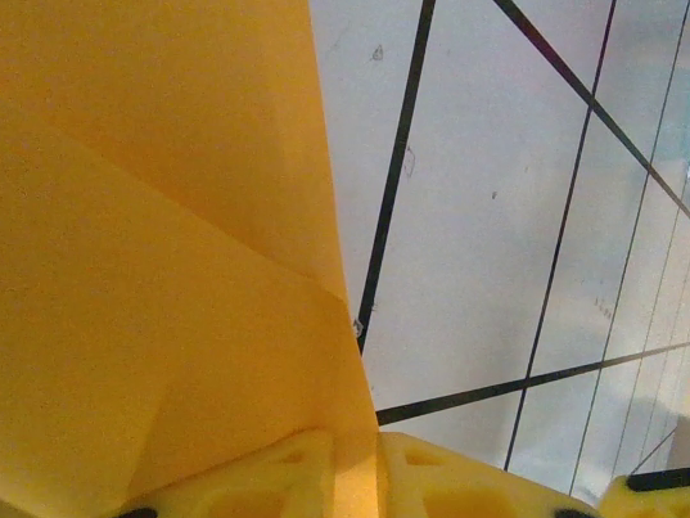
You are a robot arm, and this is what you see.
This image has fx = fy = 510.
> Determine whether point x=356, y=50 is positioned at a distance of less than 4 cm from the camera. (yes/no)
No.
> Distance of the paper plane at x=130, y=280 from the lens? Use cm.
About 6.3 cm.
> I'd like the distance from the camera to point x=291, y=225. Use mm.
About 81 mm.
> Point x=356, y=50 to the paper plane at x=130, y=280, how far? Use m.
About 0.054 m.
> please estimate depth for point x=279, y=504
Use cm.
About 6.9 cm.
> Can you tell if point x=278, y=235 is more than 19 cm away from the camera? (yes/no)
No.
